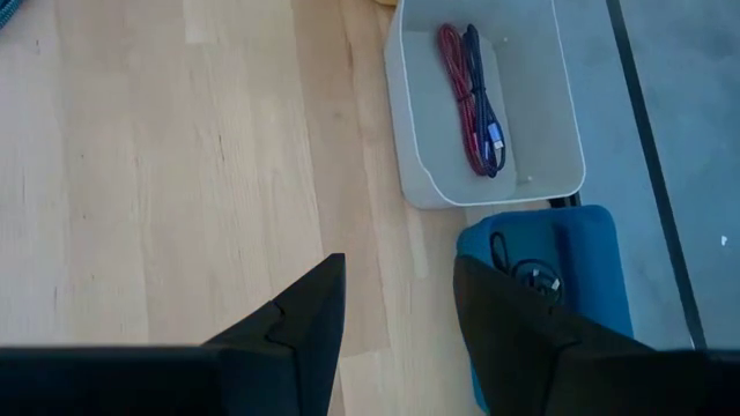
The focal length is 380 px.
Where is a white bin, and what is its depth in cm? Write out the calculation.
Pixel: (544, 172)
Edges: (392, 110), (568, 87)
Span in pixels = √((568 − 392)² + (110 − 87)²) = 177 px
Physical span ≈ 14.8 cm
Distance = focal length × physical span ÷ span in pixels = 380 × 14.8 ÷ 177 = 31.8 cm
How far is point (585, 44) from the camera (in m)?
1.526
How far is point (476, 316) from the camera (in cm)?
8.9
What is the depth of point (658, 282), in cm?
144.2
